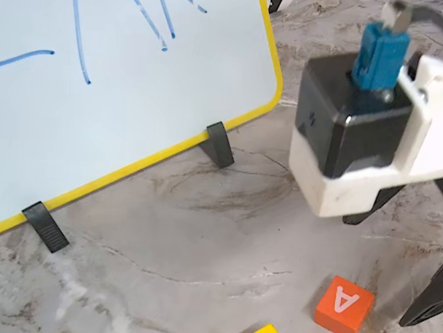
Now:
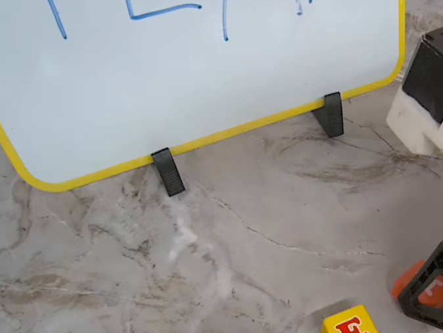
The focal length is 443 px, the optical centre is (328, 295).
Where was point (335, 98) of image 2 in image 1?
[218, 128]
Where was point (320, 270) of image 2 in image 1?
[225, 299]
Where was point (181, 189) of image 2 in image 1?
[64, 243]
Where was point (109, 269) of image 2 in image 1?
out of view
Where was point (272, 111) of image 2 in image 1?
[155, 149]
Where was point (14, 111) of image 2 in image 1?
out of view
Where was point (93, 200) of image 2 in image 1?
out of view
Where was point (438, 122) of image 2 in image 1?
moved
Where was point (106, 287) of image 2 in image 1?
out of view
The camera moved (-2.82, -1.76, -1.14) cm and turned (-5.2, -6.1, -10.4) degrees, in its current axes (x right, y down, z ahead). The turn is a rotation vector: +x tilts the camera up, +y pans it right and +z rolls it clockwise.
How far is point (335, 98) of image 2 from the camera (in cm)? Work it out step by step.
Same point in image 1: (218, 128)
Lens distortion: small, but non-square pixels can throw off triangulation
Depth: about 34.6 cm
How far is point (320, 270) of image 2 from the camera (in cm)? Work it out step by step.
Same point in image 1: (225, 299)
Lens distortion: small
Without the rotation = (225, 299) rotated by (5.2, 6.1, 10.4) degrees = (278, 245)
Shift in x = 278 - 320 = -42 px
Pixels from centre = 278 - 328 = -50 px
Depth = (focal length * move right - pixels from centre * move ahead) / shift = (443 * (-2.82) - (-50) * (-1.14)) / (-42) = (-1249.26 - 57) / (-42) = -1306.26 / (-42) = 31.1 cm
